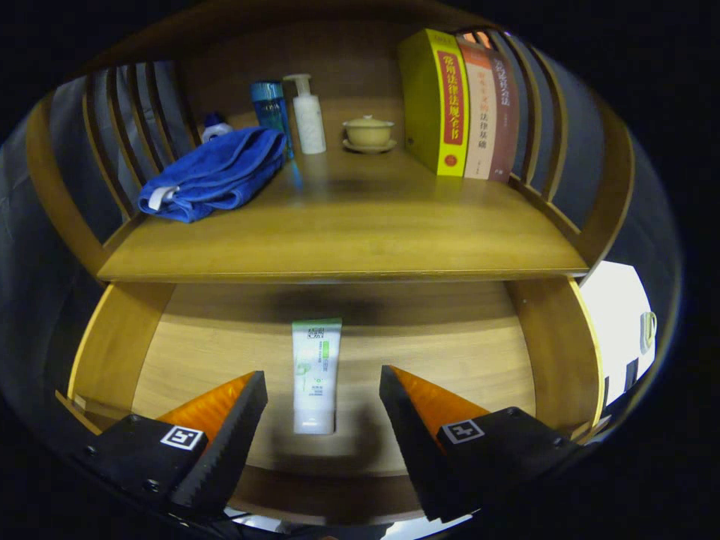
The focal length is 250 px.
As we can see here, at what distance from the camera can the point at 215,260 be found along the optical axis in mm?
180

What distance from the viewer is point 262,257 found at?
0.180 m

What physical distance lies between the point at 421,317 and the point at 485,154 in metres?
0.264

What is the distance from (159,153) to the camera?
261mm

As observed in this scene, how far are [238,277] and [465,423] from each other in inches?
6.92

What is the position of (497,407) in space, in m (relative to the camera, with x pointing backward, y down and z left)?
(-0.194, 0.164, -0.158)

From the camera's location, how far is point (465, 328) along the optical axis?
10.79 inches

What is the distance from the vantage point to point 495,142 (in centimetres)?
25.2

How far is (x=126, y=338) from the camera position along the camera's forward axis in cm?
19.1

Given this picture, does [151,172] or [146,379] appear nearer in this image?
[146,379]

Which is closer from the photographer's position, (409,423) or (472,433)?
(472,433)

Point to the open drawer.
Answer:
[116,345]

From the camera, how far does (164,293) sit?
0.942 ft

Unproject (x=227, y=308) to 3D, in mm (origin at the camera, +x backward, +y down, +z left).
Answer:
(-296, 60, 179)

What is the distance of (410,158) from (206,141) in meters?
0.380

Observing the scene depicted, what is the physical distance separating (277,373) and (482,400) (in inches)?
8.96

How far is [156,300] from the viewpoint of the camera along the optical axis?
0.872 feet
